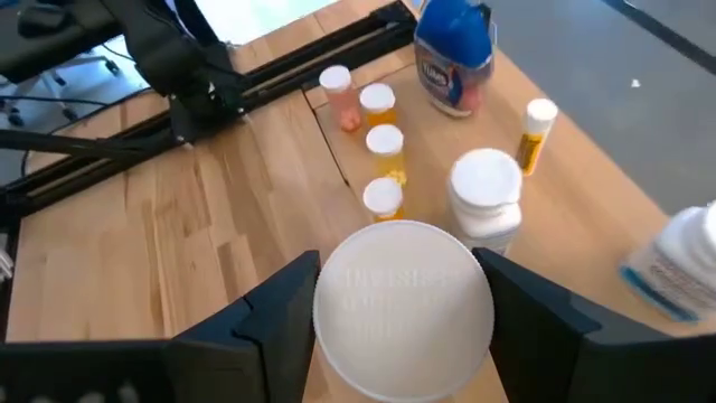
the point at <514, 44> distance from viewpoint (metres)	1.691
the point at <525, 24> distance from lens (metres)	1.738
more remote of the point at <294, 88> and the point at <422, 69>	point at <294, 88>
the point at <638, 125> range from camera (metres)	1.370
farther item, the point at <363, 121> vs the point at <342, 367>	point at <363, 121>
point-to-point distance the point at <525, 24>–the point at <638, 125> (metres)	0.730
